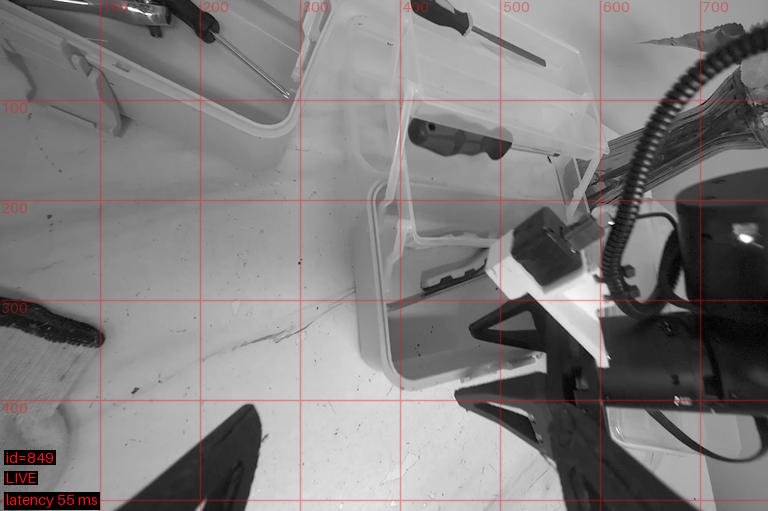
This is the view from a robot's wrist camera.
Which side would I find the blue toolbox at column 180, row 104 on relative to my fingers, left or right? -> Left for the blue toolbox at column 180, row 104.
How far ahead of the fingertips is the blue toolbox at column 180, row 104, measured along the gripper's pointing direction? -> 15.5 cm more.
